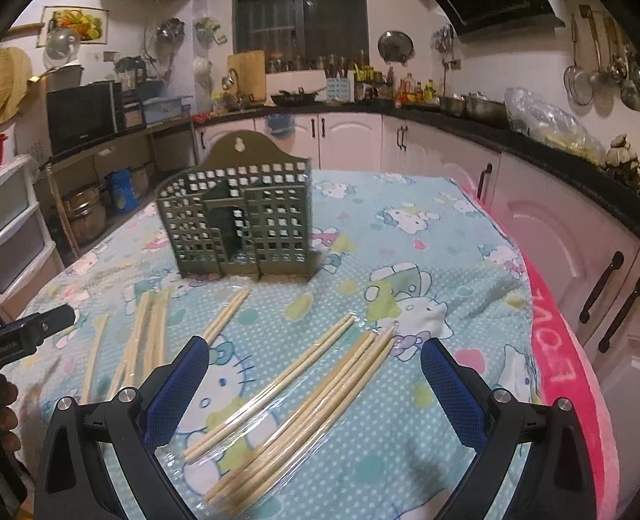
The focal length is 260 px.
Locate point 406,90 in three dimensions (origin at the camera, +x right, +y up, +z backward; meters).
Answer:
(0.622, 1.227, -1.512)

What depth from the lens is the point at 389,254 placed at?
326 millimetres

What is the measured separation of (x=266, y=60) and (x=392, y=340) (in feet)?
7.83

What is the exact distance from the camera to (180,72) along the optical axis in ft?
4.59

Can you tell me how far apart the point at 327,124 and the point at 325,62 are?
816mm

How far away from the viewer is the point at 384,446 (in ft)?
0.45

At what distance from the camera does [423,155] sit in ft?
3.03

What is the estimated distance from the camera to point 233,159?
0.966ft

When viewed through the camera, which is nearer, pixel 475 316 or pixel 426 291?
pixel 475 316

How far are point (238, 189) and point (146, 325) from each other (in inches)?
7.84

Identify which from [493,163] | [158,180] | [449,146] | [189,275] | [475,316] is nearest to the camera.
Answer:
[475,316]

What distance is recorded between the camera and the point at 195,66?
140.8 centimetres

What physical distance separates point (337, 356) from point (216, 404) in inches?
4.25

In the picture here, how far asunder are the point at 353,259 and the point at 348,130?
4.801 feet

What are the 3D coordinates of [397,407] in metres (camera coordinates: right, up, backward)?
(0.057, -0.107, -0.163)

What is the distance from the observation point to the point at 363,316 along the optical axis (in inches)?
9.57

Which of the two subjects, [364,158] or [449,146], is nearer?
[449,146]

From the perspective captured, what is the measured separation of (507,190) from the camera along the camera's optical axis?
443 millimetres

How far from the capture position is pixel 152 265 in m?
0.32

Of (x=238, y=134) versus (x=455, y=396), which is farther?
(x=238, y=134)

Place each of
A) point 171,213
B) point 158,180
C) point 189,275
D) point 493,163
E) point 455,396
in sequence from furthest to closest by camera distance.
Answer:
point 158,180, point 493,163, point 189,275, point 171,213, point 455,396

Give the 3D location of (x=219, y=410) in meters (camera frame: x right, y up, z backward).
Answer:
(-0.077, -0.114, -0.164)

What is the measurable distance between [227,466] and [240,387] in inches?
2.65
